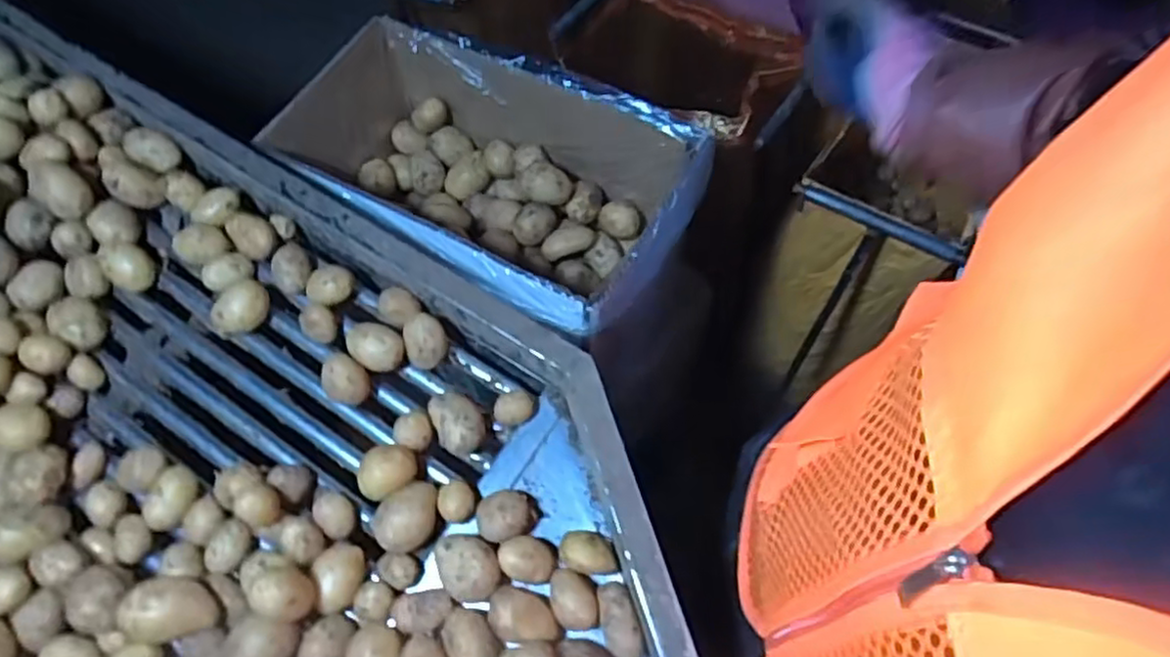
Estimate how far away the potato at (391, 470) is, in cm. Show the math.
Endpoints: (357, 472), (419, 472)
Actual size ≈ 5.0 cm
Size in pixels = 419 - 357 = 62 px
Focal length ≈ 690 px
Depth = focal length × actual size / size in pixels = 690 × 5.0 / 62 = 55.6 cm
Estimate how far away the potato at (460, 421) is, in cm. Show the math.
Endpoints: (456, 393), (457, 456)
Actual size ≈ 5.3 cm
Size in pixels = √((457 - 456)² + (456 - 393)²) = 63 px
Depth = focal length × actual size / size in pixels = 690 × 5.3 / 63 = 58.0 cm
